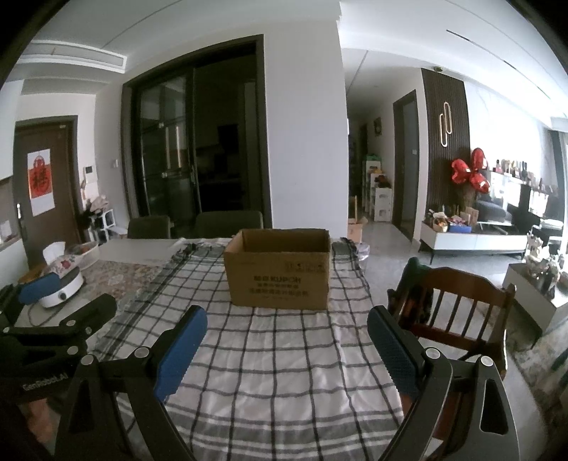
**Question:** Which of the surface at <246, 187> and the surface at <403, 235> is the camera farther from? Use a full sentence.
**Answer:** Between the surface at <246, 187> and the surface at <403, 235>, the one lying at greater depth is the surface at <403, 235>.

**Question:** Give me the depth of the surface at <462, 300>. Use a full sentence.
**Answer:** In camera coordinates, the surface at <462, 300> has a depth of 1.4 meters.

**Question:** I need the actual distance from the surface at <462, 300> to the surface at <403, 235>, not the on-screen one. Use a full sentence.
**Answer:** The segment joining the surface at <462, 300> and the surface at <403, 235> has a length of 1.6 meters.

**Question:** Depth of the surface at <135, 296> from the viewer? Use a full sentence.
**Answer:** The surface at <135, 296> has a depth from the camera of 0.5 meters.

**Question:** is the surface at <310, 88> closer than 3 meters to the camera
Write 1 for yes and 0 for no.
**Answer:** 1

